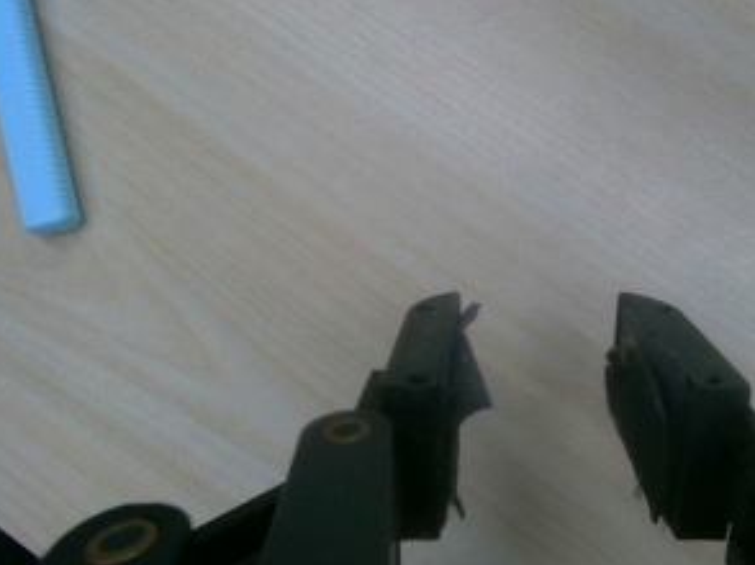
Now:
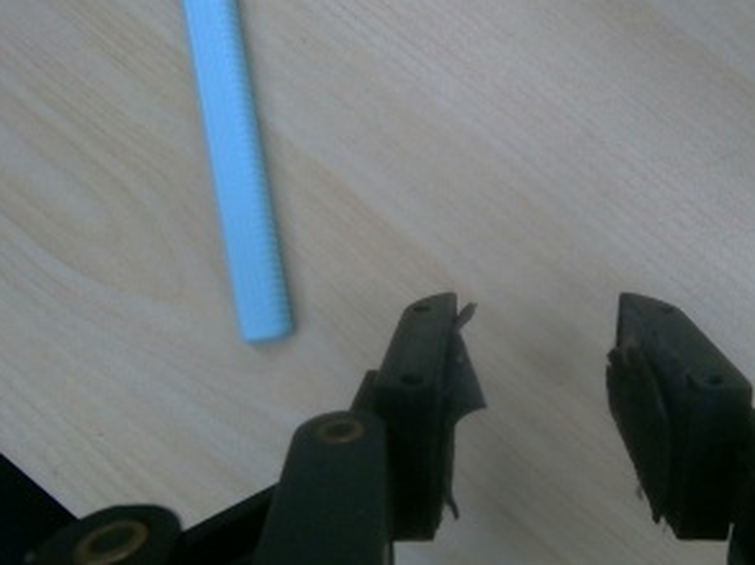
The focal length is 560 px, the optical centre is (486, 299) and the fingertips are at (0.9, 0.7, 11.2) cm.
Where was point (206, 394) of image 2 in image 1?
[4, 294]
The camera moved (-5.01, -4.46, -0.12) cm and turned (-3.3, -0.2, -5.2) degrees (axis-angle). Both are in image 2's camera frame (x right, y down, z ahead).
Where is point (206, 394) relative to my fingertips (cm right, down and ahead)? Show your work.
Match in image 1: (4, 294)
Lens distortion: small
Corrected for the turn = (4, 294) rotated by (3.3, 0.2, 5.2) degrees = (9, 218)
Disparity in x = 9 - 206 = -197 px
Pixels from centre = 9 - 486 = -477 px
Depth = (focal length * move right - pixels from centre * move ahead) / disparity = (560 * (-5.01) - (-477) * (-0.12)) / (-197) = (-2805.6 - 57.24) / (-197) = -2862.84 / (-197) = 14.5 cm
Right of the camera = (x - centre x) * depth / focal length = (206 - 486) * 14.5 / 560 = -7.2 cm
Down from the camera = (y - centre y) * depth / focal length = (394 - 299) * 14.5 / 560 = 2.5 cm
Offset = (right, down, depth) - fingertips = (-7.2, 2.5, 14.5) - (0.9, 0.7, 11.2) = (-8.1, 1.8, 3.3) cm
Is that point where the fingertips would close? no
